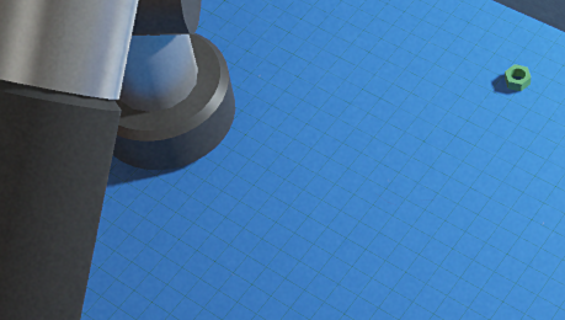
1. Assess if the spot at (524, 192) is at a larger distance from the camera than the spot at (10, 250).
Yes.
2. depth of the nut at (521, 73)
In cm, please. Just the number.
67.3
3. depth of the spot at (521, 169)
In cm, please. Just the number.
64.0
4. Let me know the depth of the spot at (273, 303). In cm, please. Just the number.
60.9
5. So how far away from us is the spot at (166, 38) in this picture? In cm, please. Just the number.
60.6
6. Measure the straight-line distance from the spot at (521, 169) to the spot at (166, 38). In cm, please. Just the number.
19.9
